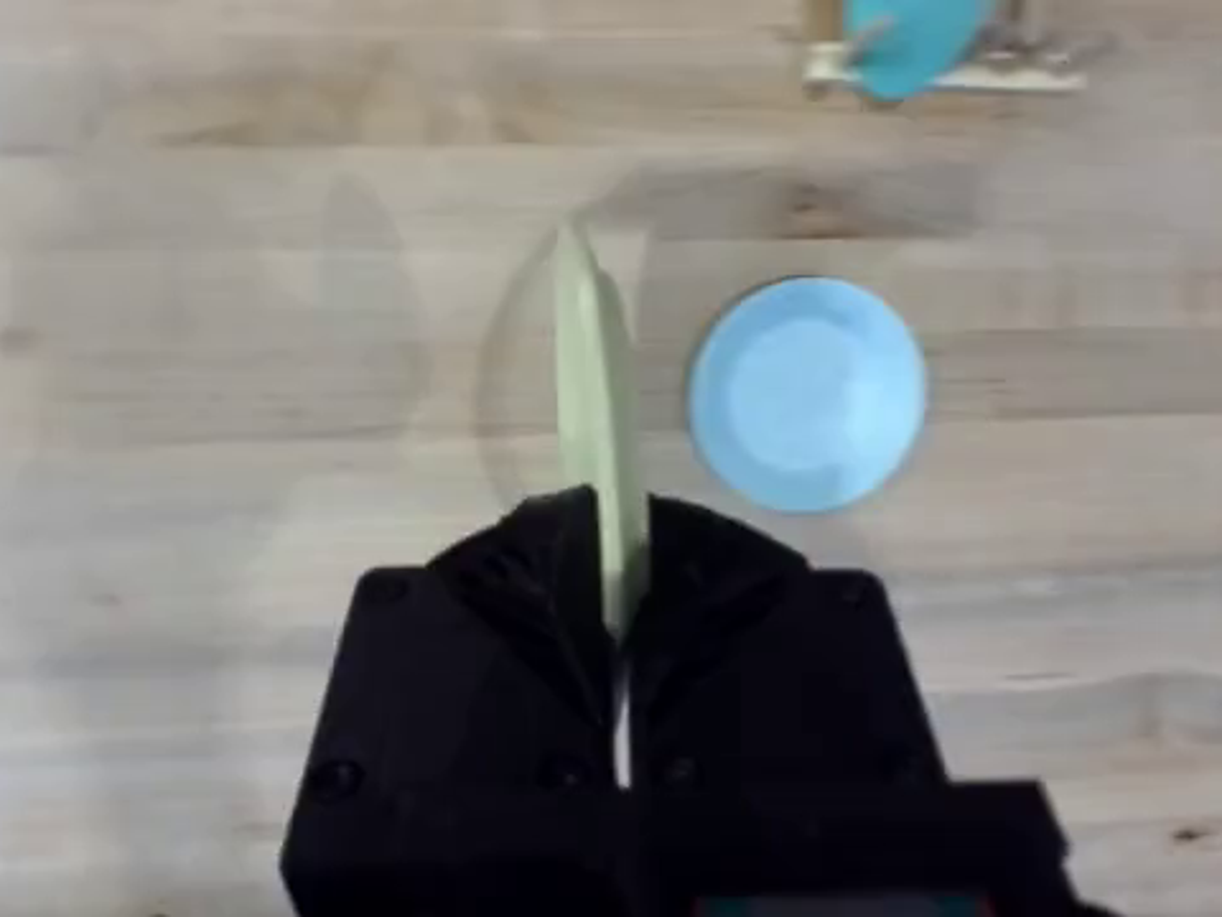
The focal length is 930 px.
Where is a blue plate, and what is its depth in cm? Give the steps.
Location: (810, 368)
Edge pixels: (723, 479), (891, 312)
Size in the image = sqrt((891 - 723)^2 + (479 - 312)^2) = 237 px
Actual size ≈ 11.4 cm
Distance from the camera = focal length * actual size / size in the image = 930 * 11.4 / 237 = 44.7 cm
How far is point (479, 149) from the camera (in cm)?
43.3
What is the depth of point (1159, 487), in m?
0.481
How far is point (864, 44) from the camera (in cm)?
40.4
